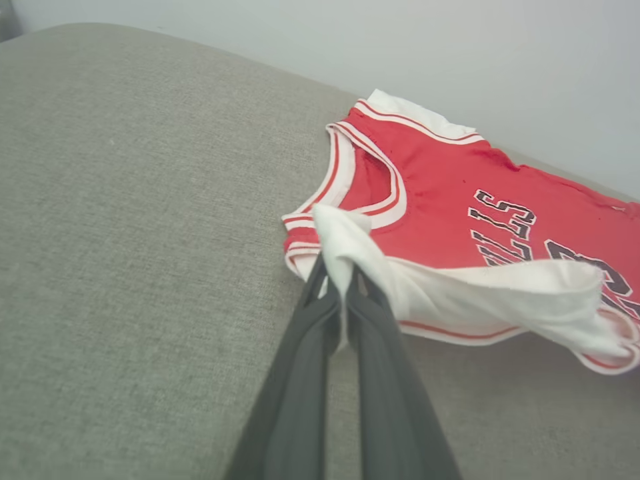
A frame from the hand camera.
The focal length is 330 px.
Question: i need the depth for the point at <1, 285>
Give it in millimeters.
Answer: 178 millimeters.

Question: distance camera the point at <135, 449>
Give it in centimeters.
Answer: I'd say 14.7 centimeters.

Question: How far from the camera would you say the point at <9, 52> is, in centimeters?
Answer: Depth: 32.9 centimeters.

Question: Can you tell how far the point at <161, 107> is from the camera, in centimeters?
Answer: Depth: 30.1 centimeters.

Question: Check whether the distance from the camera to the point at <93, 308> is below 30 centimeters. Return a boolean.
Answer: true

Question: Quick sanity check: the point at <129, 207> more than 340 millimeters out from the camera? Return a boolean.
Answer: false

